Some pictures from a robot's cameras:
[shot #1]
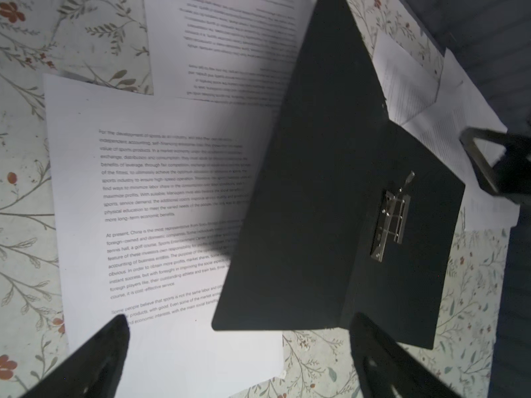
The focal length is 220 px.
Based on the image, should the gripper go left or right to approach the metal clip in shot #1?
right
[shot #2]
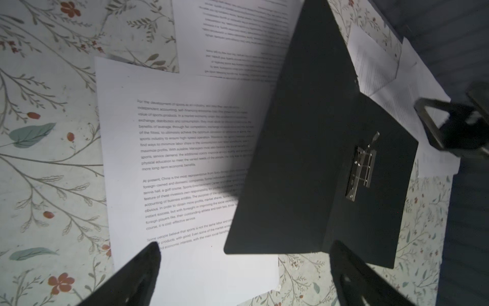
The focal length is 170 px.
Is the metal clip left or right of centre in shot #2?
right
